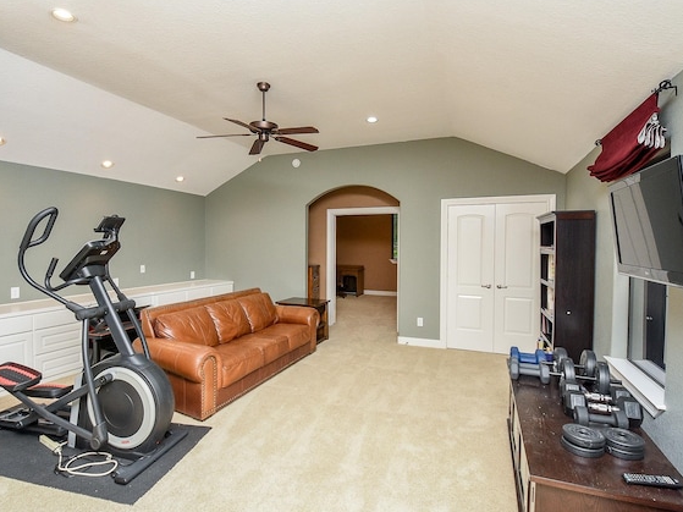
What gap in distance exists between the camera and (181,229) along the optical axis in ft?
20.5

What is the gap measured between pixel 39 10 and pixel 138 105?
1.67 metres

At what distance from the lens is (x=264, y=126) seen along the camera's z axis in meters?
3.37

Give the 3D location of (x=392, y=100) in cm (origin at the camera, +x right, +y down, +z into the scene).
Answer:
(52, -158, 385)

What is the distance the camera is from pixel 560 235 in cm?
355

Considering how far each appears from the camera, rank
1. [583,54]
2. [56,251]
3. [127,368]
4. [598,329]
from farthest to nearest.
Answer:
[56,251]
[598,329]
[127,368]
[583,54]

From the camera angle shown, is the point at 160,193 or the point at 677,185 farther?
the point at 160,193

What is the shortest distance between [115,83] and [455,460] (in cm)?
413

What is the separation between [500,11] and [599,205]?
220 centimetres

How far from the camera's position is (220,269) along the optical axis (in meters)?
6.67

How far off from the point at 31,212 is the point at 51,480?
3.15 meters

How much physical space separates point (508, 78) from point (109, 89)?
3.51 meters

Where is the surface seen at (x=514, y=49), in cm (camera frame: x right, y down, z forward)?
(108, -129, 237)

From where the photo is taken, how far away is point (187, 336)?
3593 millimetres

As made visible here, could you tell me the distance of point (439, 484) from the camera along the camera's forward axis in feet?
7.50

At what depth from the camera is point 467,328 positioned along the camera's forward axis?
17.1ft

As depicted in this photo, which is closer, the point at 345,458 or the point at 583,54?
the point at 583,54

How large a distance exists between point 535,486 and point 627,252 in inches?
55.4

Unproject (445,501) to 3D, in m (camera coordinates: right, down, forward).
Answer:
(0.58, 1.38, 2.13)

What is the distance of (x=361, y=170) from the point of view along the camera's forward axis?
5687 millimetres

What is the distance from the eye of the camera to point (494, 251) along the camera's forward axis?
5.05 metres

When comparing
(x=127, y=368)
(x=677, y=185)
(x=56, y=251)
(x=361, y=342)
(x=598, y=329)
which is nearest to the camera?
(x=677, y=185)

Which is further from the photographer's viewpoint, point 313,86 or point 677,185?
point 313,86
